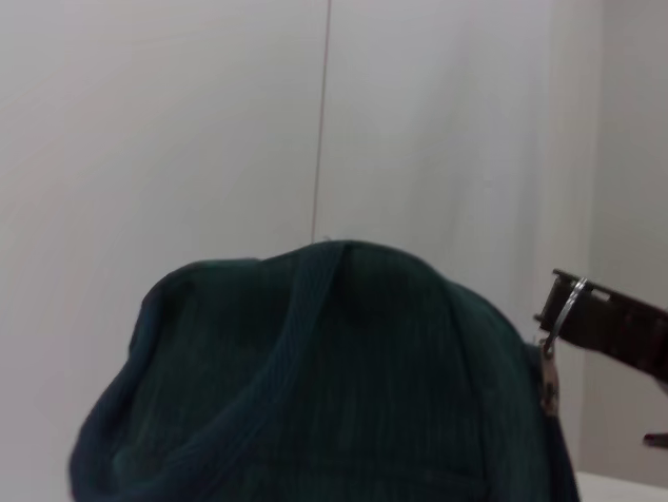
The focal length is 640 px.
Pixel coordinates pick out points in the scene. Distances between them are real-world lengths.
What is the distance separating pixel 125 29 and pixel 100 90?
0.058 metres

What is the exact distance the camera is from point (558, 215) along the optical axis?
1.364 metres

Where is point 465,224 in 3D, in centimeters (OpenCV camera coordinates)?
(20.6, -4.2, 101.4)

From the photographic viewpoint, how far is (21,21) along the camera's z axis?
0.455m

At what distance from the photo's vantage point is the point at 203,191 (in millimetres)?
590

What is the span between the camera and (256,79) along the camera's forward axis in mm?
642

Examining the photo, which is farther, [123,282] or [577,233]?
[577,233]

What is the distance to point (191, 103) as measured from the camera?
0.577 m

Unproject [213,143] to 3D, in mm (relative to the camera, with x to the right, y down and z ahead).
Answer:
(-112, -100, 598)

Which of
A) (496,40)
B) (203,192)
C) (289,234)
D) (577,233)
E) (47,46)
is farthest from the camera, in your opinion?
(577,233)

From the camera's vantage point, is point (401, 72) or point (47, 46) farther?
point (401, 72)

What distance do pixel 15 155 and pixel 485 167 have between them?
0.777 m

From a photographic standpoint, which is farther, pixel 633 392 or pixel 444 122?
pixel 633 392

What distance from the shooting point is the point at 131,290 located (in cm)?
53.0

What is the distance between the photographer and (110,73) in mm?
512

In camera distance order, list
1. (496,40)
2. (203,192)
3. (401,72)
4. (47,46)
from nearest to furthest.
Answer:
(47,46) → (203,192) → (401,72) → (496,40)

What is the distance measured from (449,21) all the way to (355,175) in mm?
336

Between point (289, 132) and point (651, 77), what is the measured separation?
1.200m

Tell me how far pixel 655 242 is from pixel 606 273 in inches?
5.09

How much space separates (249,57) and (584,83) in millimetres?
1082

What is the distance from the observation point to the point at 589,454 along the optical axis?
1.546 metres

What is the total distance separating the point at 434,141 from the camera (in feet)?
3.052

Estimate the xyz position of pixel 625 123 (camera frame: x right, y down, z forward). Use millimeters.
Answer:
(696, -304, 1559)
